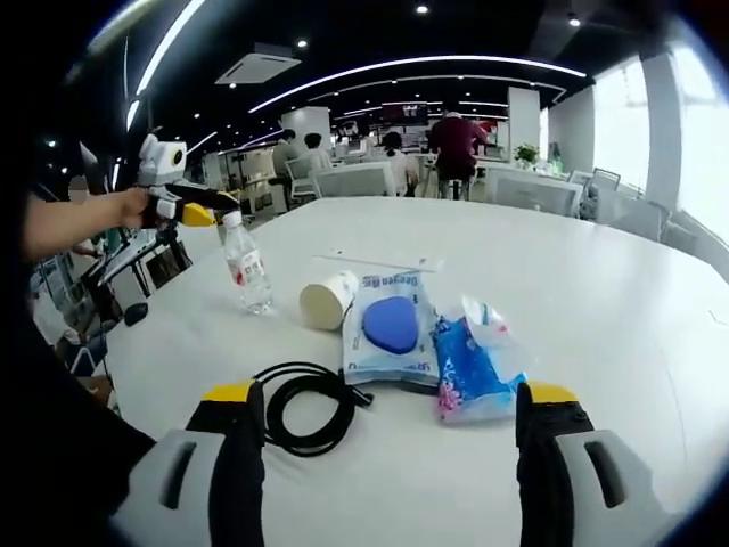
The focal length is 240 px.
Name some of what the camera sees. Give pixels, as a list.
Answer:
- black cable (302, 405)

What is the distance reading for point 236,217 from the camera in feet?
1.044

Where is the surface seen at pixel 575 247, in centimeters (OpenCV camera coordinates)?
(55.8, -8.8, 53.9)

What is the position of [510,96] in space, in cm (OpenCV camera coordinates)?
(276.1, -398.8, 361.2)

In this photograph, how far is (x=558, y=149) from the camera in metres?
3.460

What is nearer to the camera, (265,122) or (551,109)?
(551,109)

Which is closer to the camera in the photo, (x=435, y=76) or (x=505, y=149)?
(x=435, y=76)

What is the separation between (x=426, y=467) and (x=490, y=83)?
618.8cm

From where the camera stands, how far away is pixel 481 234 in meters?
0.636

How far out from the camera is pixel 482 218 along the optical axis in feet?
2.519

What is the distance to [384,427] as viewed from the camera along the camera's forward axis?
0.213 metres

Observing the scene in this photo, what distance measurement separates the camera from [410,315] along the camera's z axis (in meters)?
0.344

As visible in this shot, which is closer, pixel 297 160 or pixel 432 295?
pixel 432 295

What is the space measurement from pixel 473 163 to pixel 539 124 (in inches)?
138.96

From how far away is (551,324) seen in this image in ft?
1.018

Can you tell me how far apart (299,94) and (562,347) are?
6074 mm

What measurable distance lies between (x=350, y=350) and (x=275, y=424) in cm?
12.9

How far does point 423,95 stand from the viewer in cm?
450.8
